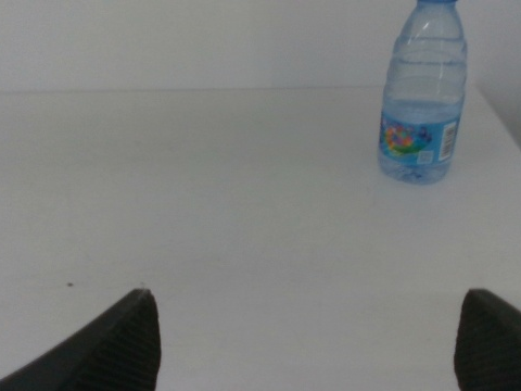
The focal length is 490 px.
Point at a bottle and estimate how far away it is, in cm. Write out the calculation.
Position in the image: (426, 77)
Edge pixels: (385, 87), (464, 94)
Apparent size = √((464 − 385)² + (94 − 87)²) = 79 px
Physical size ≈ 6.3 cm
Distance from the camera = focal length × physical size / apparent size = 490 × 6.3 / 79 = 39.1 cm
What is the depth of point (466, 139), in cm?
50.5
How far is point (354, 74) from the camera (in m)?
0.607
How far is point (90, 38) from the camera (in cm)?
59.2
